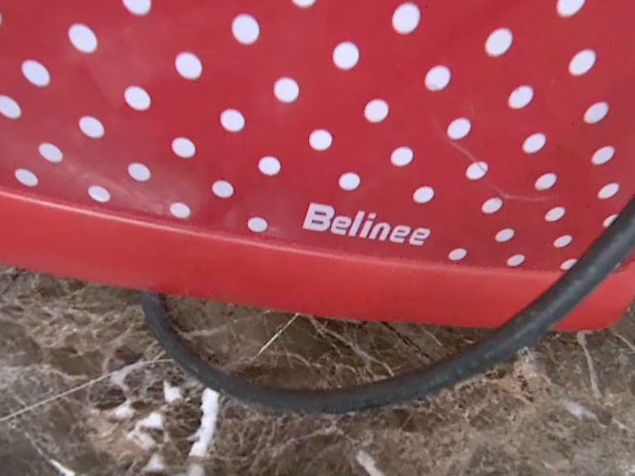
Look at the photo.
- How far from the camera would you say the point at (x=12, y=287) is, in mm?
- 188 millimetres.
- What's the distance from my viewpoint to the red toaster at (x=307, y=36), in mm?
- 132 millimetres.
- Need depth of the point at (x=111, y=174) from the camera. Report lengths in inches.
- 6.3 inches.
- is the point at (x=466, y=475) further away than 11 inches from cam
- No.
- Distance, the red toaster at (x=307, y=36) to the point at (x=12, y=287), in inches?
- 5.2 inches.
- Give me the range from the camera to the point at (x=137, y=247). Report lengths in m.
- 0.175 metres.
